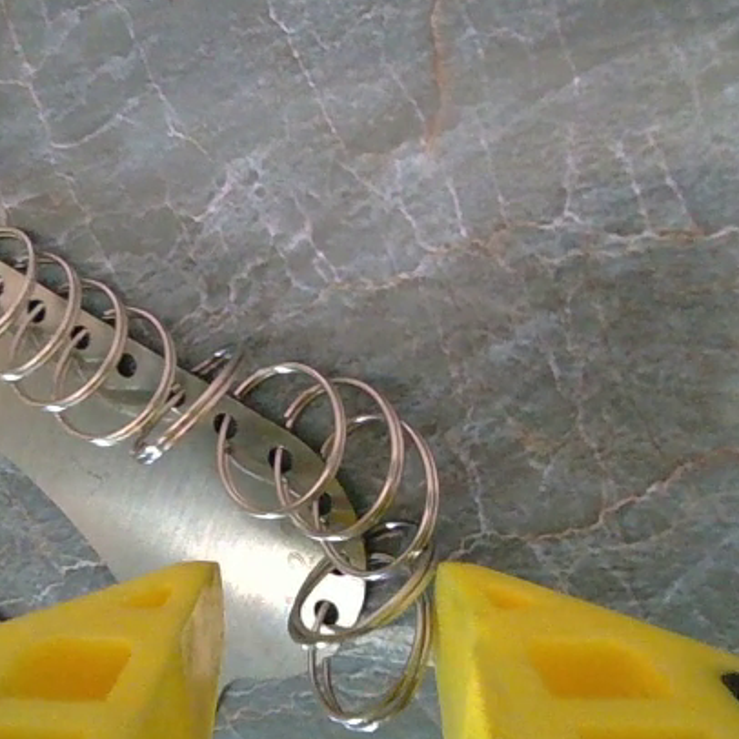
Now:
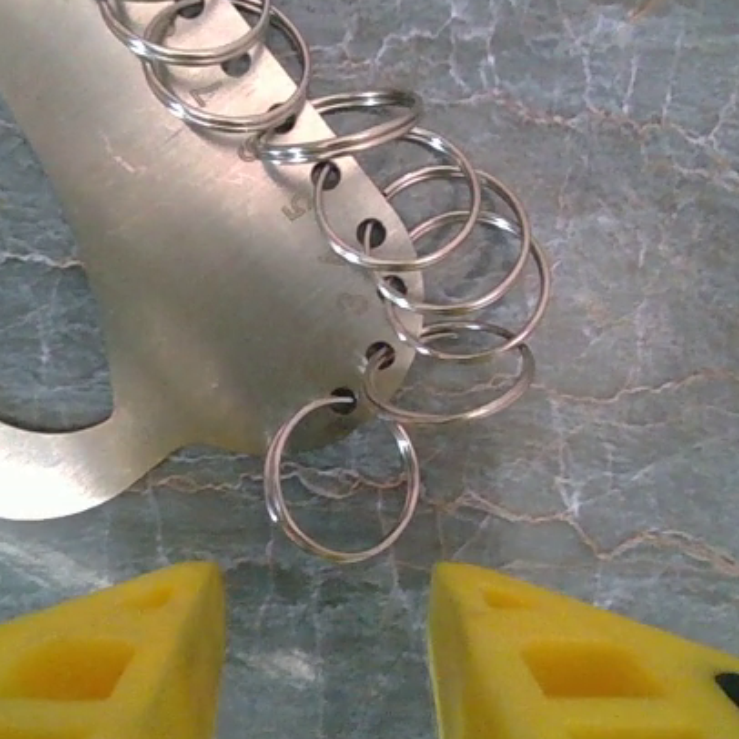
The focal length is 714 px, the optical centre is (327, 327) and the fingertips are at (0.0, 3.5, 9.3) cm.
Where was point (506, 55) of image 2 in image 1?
[331, 243]
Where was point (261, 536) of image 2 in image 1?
out of view
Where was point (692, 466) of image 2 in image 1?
[733, 567]
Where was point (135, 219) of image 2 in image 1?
[119, 516]
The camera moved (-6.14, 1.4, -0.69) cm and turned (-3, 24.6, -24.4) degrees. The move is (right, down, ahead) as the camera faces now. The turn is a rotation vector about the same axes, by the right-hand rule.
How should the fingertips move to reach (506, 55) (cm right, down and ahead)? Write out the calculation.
In image 1: (331, 243)
Lens distortion: small
Without the rotation = (331, 243) rotated by (3, -24.6, 24.4) degrees = (62, 138)
Shift in x = 62 − 506 = -444 px
Pixels from centre = 62 − 327 = -265 px
Depth = (focal length × move right − pixels from centre × move ahead) ÷ shift = (714 × (-6.14) − (-265) × (-0.69)) ÷ (-444) = (-4383.96 − 182.85) ÷ (-444) = -4566.81 ÷ (-444) = 10.3 cm
Right of the camera = (x − centre x) × depth ÷ focal length = (506 − 327) × 10.3 ÷ 714 = 2.6 cm
Down from the camera = (y − centre y) × depth ÷ focal length = (55 − 327) × 10.3 ÷ 714 = -3.9 cm
From the fingertips = (right, down, depth) − fingertips = (2.6, -3.9, 10.3) − (0.0, 3.5, 9.3) = (2.6, -7.4, 1.0) cm
Between the fingers? no
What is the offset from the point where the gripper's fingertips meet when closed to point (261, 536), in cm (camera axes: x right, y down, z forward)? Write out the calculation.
In image 1: out of view, so can't triangulate
Depth by eye ≈ 10.6 cm
Right of the camera = (x − centre x) × depth ÷ focal length = (261 − 327) × 10.6 ÷ 714 = -1.0 cm
Down from the camera = (y − centre y) × depth ÷ focal length = (536 − 327) × 10.6 ÷ 714 = 3.1 cm
From the fingertips = (right, down, depth) − fingertips = (-1.0, 3.1, 10.6) − (0.0, 3.5, 9.3) = (-1.0, -0.4, 1.3) cm
Between the fingers? maybe
